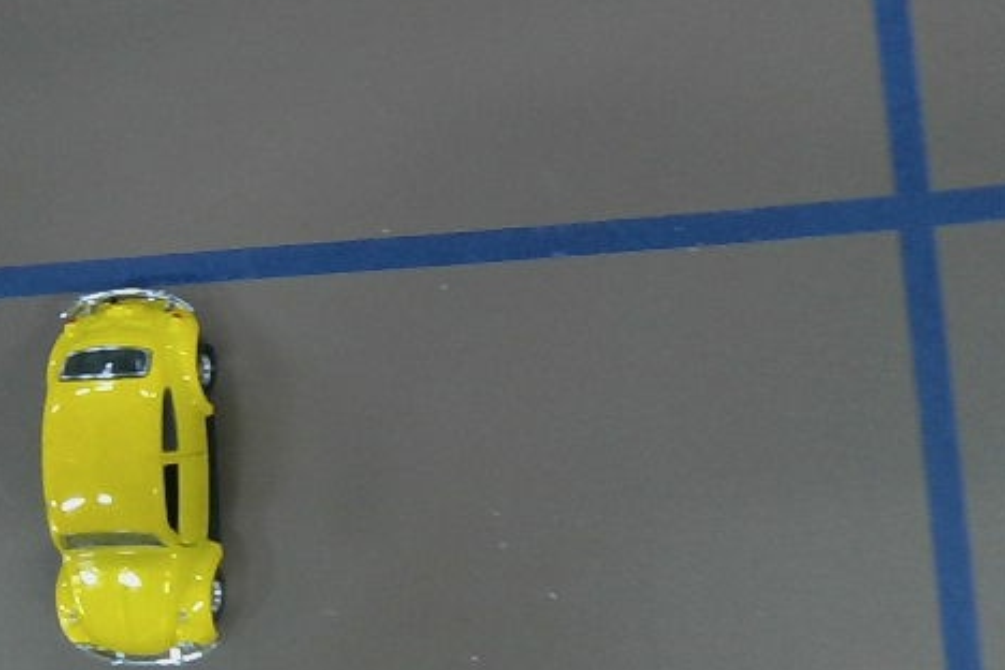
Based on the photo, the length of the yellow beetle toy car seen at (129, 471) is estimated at 5 in.
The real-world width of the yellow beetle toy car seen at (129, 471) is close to 2 in.
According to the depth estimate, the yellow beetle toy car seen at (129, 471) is 11 in from the camera.
